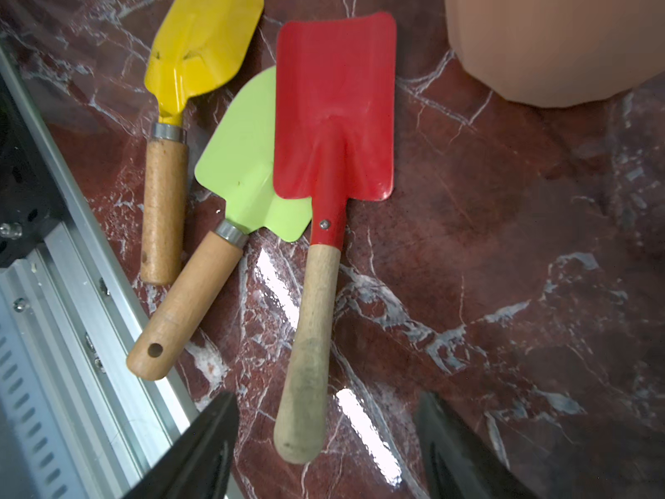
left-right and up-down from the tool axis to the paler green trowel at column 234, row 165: left: 57 millimetres, then up: 53 millimetres
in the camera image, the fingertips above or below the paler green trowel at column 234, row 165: below
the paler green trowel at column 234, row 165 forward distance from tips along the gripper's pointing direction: 108 millimetres
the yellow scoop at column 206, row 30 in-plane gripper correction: left: 73 millimetres, then up: 120 millimetres
